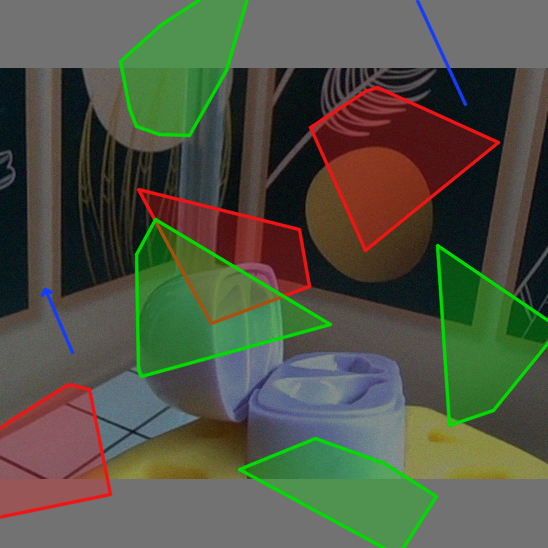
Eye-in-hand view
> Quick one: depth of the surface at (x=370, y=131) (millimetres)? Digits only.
703
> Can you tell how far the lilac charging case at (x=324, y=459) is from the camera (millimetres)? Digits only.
65
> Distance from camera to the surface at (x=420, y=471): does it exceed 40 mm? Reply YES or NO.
YES.
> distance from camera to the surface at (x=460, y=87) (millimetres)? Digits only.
635
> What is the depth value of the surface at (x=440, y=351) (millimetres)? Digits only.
723
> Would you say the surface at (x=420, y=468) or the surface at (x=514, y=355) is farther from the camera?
surface at (x=514, y=355)
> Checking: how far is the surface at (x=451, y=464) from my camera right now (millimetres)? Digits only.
72
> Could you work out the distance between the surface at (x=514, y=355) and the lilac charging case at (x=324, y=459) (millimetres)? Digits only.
682
